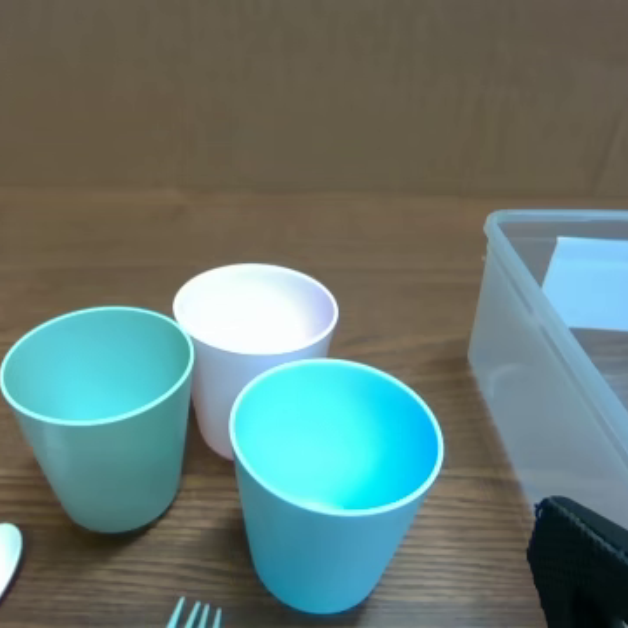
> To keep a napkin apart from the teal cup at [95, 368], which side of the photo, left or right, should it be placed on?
right
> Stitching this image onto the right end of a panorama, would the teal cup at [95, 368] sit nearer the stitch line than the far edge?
yes
